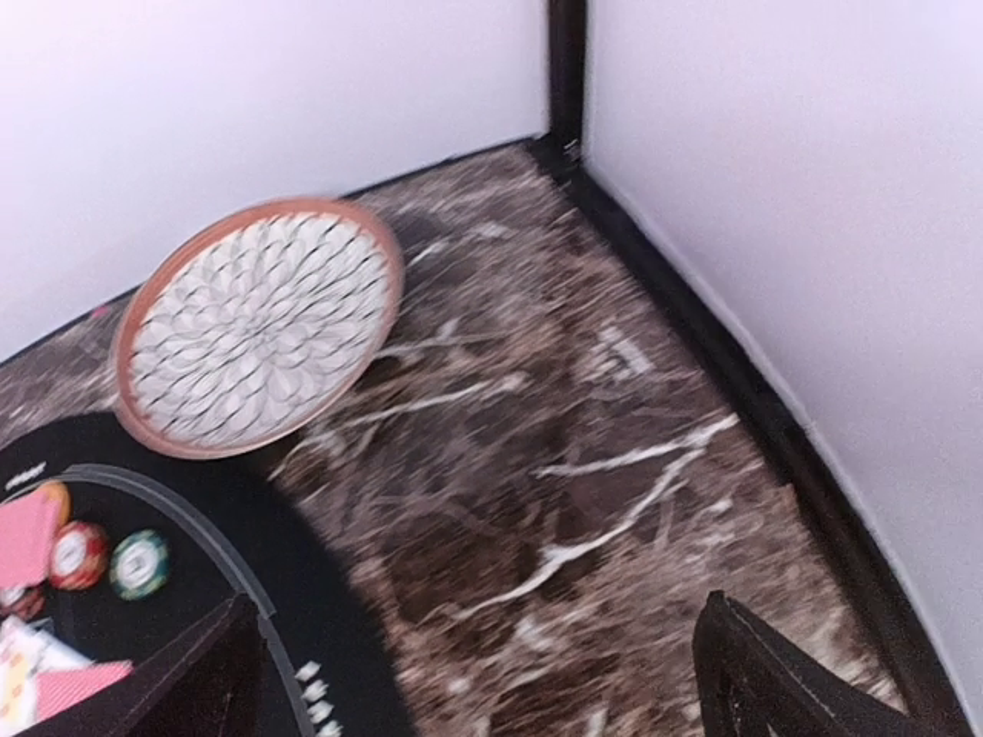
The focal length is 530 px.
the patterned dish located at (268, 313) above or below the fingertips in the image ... above
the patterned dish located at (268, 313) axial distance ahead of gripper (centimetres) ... 26
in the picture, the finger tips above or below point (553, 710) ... above
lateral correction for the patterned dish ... left
